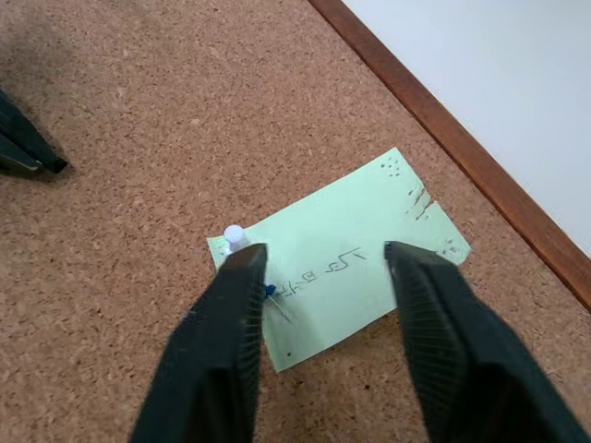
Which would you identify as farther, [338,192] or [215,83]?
[215,83]

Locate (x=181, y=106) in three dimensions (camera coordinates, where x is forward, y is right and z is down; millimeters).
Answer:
(157, -47, -50)

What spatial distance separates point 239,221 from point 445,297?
0.08m

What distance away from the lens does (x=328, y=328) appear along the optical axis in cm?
11.8

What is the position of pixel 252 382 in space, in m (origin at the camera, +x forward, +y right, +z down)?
(0.067, -0.007, 0.030)

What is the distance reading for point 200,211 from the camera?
0.13 meters

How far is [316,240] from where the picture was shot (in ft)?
0.43

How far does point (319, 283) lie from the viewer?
4.88 inches

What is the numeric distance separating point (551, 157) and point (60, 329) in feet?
0.77

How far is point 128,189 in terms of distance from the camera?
134 mm

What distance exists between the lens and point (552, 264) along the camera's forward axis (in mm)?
146

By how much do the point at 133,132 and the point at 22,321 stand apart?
0.08m

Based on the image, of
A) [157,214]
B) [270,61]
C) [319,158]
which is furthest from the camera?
[270,61]

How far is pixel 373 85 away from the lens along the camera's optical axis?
0.18 m

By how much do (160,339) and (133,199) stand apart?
0.170 feet

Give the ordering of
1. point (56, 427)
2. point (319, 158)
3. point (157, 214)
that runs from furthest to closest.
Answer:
point (319, 158) > point (157, 214) > point (56, 427)

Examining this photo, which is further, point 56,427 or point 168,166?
point 168,166

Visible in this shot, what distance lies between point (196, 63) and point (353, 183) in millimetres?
96

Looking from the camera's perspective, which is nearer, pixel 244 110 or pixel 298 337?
pixel 298 337

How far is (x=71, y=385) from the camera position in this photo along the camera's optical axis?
102 mm

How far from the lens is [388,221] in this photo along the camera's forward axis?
0.429 feet

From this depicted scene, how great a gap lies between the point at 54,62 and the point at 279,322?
15.0 cm

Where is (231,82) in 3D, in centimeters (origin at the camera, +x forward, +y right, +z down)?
(16.8, -2.7, -6.5)
